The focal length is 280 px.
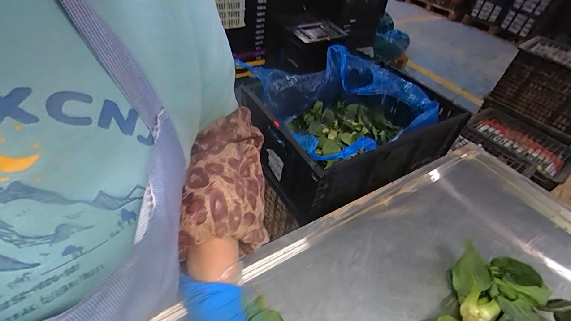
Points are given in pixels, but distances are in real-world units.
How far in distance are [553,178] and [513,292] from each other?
1208mm

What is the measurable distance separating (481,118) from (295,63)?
1.129m

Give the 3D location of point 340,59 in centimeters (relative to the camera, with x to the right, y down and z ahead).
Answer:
(17.5, -31.9, 89.6)

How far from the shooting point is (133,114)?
0.185 meters

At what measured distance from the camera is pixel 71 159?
16.1 centimetres

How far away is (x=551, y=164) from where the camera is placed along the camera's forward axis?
1.271 m

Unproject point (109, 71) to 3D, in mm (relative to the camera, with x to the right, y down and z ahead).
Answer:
(-105, -53, 169)

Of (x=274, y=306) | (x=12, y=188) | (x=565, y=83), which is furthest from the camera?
(x=565, y=83)

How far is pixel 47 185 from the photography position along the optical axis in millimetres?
155

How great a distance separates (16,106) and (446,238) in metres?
0.567

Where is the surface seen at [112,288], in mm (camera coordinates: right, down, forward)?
(-102, 75, 166)

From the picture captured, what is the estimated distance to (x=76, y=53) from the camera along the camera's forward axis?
0.154 m

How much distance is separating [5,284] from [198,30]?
0.201 metres

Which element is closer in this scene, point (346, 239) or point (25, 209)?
point (25, 209)

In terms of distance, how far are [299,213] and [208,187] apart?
1.698 feet

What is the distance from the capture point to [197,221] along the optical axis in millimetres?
276

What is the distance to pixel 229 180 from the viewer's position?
11.93 inches

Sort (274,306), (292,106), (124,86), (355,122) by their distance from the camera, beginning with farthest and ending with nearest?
(355,122) > (292,106) > (274,306) > (124,86)

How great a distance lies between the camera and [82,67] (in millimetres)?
157

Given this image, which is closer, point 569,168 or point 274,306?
point 274,306

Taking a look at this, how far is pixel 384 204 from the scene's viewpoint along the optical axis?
21.26 inches

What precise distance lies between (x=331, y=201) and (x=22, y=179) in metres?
0.633

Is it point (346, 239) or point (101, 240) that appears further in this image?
point (346, 239)
